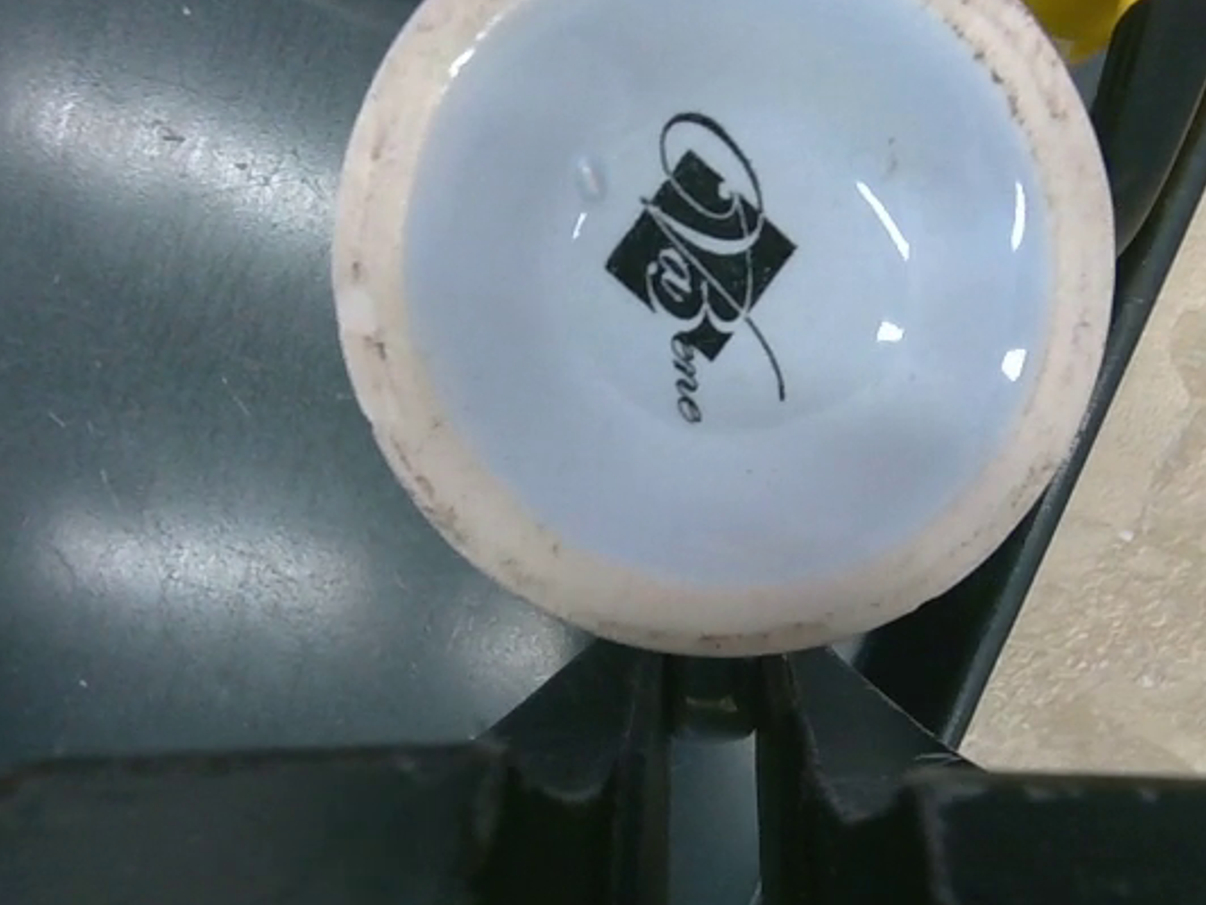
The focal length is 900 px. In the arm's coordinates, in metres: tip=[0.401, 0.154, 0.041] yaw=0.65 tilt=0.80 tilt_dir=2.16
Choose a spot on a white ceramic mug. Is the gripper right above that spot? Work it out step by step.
White ceramic mug: pixel (724, 259)
Where the gripper would land: (716, 597)
Error right in the picture ≈ -0.003 m
Error up in the picture ≈ 0.044 m
Picture right, in the arm's axes = (cos(yaw), sin(yaw)) = (cos(0.65), sin(0.65)) = (0.796, 0.605)
Picture up, in the arm's axes = (-sin(yaw), cos(yaw)) = (-0.605, 0.796)
Move = error right × picture right + error up × picture up = -0.003 × (0.796, 0.605) + 0.044 × (-0.605, 0.796) = (-0.029, 0.033) m
Target = tip + move = (0.401, 0.154) + (-0.029, 0.033) = (0.372, 0.187) m
Distance to move = √((-0.029)² + 0.033²) = 0.044 m
Lined up (within 0.02 m)? 0.044 ≥ 0.02, so no
